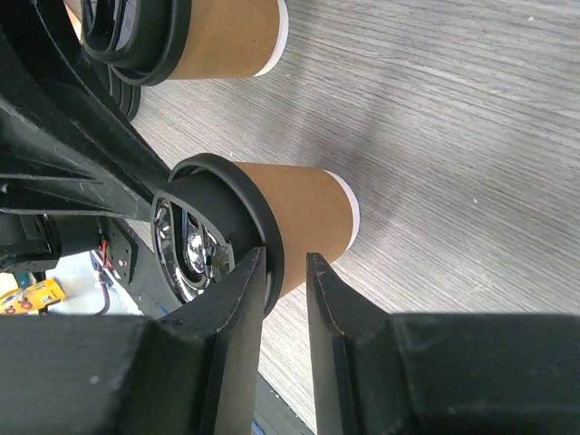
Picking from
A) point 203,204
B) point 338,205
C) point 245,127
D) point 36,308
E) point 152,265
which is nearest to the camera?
point 203,204

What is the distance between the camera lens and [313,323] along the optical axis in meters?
0.100

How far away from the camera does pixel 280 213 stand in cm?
15.9

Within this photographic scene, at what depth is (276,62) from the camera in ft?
0.816

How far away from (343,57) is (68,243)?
0.424 meters

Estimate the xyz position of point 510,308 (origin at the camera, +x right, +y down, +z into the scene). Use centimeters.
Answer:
(11.1, 4.6, 17.7)

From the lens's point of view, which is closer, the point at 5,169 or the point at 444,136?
the point at 5,169

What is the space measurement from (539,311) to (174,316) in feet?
0.567

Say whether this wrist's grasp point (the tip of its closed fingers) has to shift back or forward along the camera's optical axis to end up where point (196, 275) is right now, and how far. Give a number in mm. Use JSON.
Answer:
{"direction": "forward", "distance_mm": 28}

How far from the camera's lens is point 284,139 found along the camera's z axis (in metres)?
0.257

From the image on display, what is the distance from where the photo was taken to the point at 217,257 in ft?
0.520

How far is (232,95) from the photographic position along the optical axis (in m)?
0.286

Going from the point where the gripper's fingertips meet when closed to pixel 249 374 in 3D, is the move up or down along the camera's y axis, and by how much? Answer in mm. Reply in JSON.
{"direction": "down", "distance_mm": 25}

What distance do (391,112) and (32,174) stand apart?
0.601ft

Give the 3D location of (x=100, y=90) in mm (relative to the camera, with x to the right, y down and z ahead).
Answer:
(-95, -63, 175)

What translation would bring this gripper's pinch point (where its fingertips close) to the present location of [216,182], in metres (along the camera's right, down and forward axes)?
(-0.031, -0.033, 0.009)

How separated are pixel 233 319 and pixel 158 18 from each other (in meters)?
0.157

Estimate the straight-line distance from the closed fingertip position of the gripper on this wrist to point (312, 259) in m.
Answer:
0.024

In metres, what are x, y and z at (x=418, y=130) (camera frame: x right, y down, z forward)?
(0.069, -0.047, 0.192)

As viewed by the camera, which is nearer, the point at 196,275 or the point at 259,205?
the point at 259,205

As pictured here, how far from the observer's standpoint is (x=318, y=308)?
87 millimetres

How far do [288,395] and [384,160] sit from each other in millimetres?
220

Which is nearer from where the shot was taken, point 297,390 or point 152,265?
point 297,390

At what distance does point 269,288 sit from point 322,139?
0.392 ft

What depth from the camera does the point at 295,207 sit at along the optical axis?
169 millimetres

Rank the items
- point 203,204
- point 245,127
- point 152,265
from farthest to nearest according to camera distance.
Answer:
point 152,265 → point 245,127 → point 203,204

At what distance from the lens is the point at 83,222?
47.6 centimetres
